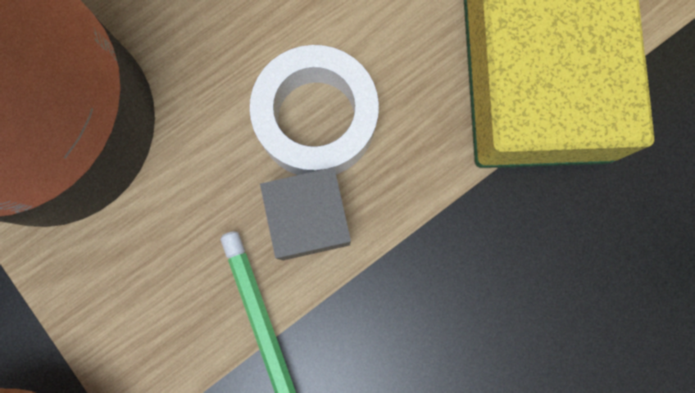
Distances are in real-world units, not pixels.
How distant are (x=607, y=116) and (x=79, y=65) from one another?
0.177m

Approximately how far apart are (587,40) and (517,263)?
90 mm

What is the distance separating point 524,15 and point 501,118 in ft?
0.132

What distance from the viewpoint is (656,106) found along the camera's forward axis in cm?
25.6

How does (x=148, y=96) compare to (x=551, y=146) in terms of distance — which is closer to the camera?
(x=551, y=146)

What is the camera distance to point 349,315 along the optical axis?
0.800ft

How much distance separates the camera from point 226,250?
23.8cm

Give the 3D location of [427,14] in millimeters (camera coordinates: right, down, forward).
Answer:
(34, -78, 259)

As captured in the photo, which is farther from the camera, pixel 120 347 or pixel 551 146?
pixel 120 347

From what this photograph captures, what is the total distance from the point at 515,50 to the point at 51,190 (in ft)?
0.553

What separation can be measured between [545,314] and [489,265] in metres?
0.030

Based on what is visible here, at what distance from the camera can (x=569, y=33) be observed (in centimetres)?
22.0

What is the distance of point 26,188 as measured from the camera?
0.616 ft

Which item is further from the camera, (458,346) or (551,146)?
(458,346)

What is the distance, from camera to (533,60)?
219 millimetres

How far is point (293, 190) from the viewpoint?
220 mm

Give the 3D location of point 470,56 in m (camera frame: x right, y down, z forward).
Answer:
(0.051, -0.058, 0.251)

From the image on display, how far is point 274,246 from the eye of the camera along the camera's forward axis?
0.712 feet

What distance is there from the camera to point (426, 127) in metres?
0.252

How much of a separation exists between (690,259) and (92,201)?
24.1 cm

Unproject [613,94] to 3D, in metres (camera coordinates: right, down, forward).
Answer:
(0.096, -0.037, 0.217)
